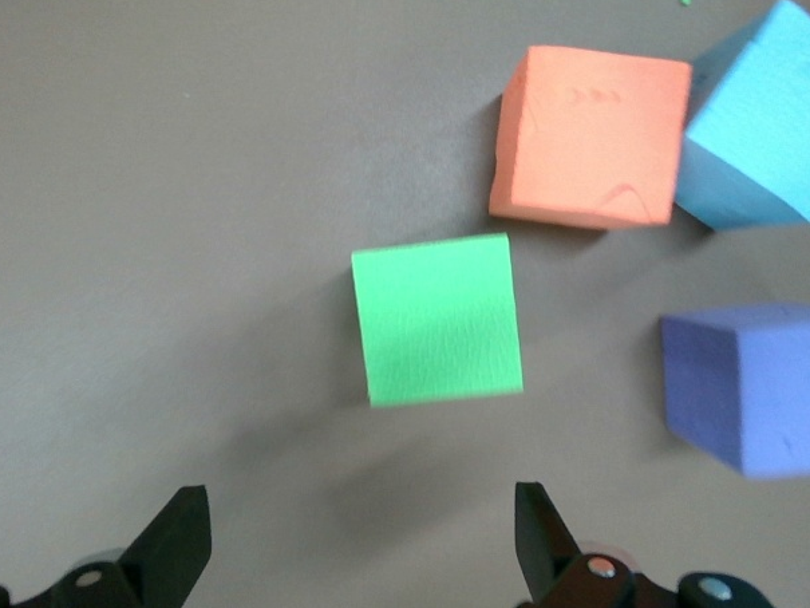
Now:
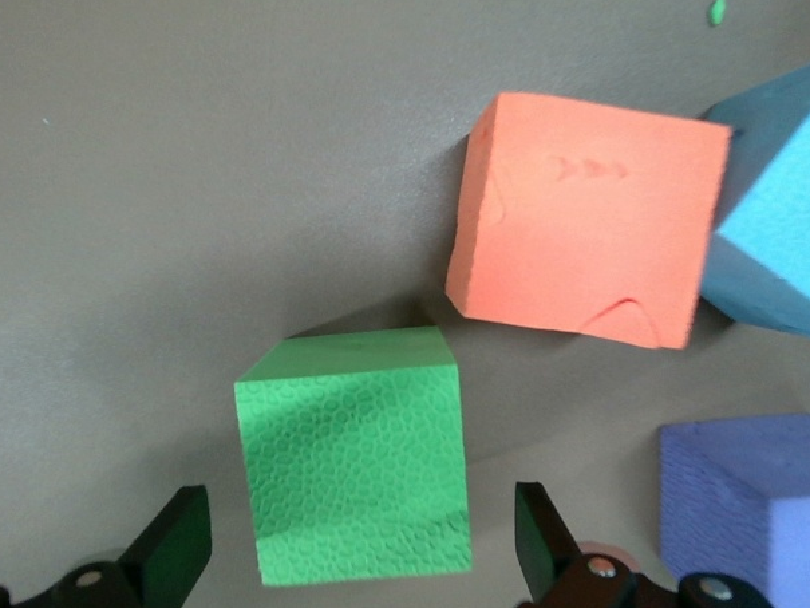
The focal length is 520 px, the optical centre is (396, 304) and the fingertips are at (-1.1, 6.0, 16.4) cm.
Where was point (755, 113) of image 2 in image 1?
[713, 62]
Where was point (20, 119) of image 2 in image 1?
[169, 96]
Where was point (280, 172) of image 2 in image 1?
[361, 126]
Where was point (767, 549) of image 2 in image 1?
[739, 372]
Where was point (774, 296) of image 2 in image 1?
[733, 188]
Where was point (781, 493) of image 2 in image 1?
[745, 327]
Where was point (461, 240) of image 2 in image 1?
[501, 165]
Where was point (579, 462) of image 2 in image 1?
[597, 347]
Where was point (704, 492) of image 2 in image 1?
[694, 351]
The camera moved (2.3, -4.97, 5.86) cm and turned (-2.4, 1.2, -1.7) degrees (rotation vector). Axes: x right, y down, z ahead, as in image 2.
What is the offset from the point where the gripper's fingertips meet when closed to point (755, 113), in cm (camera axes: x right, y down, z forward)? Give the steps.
In image 1: (713, 62)
Lens distortion: small
Corrected for the turn = (713, 62) rotated by (2.4, -1.2, 1.7) degrees = (712, 48)
Parallax in y = 48 - 113 = -65 px
Pixels from centre = 48 - 304 = -256 px
Depth = (focal length * move down - pixels from centre * move ahead) / parallax = (520 * (-4.97) - (-256) * 5.86) / (-65) = (-2584.4 - (-1500.16)) / (-65) = -1084.24 / (-65) = 16.7 cm
Right of the camera: about 11.7 cm
Down from the camera: about -6.2 cm
Offset = (right, down, depth) - fingertips = (11.7, -6.2, 16.7) - (-1.1, 6.0, 16.4) = (12.8, -12.2, 0.3) cm
Would closing now pinch that exact spot? no
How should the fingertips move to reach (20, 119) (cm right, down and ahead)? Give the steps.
In image 1: (169, 96)
Lens distortion: small
Corrected for the turn = (169, 96) rotated by (2.4, -1.2, 1.7) degrees = (158, 61)
Parallax in x = 158 - 20 = 138 px
Pixels from centre = 158 - 396 = -238 px
Depth = (focal length * move right - pixels from centre * move ahead) / parallax = (520 * 2.3 - (-238) * 5.86) / 138 = (1196 - (-1394.68)) / 138 = 2590.68 / 138 = 18.8 cm
Right of the camera: about -13.8 cm
Down from the camera: about -6.8 cm
Offset = (right, down, depth) - fingertips = (-13.8, -6.8, 18.8) - (-1.1, 6.0, 16.4) = (-12.7, -12.8, 2.4) cm
Would closing now pinch that exact spot? no
